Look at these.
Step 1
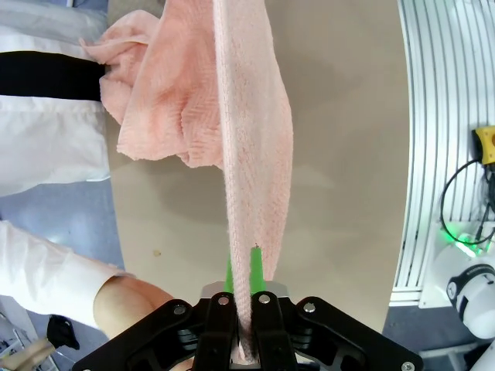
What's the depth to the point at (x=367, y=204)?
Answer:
Approximately 0.457 m.
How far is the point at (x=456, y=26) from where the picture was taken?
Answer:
Approximately 0.436 m.
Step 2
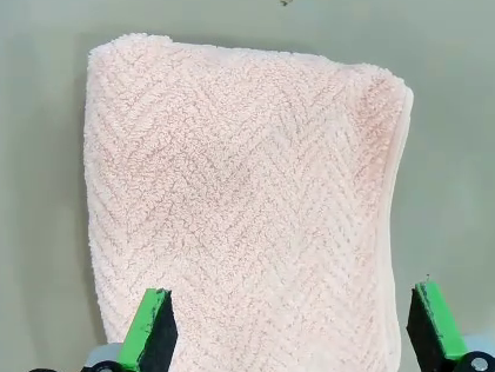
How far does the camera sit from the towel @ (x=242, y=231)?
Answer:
Approximately 0.267 m.
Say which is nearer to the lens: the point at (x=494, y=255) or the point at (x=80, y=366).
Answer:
The point at (x=80, y=366).
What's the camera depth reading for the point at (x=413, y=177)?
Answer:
Approximately 0.388 m.
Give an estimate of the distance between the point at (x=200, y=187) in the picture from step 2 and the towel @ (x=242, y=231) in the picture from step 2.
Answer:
Approximately 0.040 m.
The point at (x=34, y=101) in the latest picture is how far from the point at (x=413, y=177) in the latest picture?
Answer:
Approximately 0.330 m.
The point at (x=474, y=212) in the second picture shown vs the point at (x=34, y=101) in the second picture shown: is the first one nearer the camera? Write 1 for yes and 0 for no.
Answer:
0
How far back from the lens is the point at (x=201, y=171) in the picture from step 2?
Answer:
Approximately 0.250 m.
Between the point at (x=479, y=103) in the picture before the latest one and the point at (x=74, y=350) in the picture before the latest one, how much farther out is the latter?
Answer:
Approximately 1.708 m.
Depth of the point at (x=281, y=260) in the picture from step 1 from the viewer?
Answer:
Approximately 0.514 m.
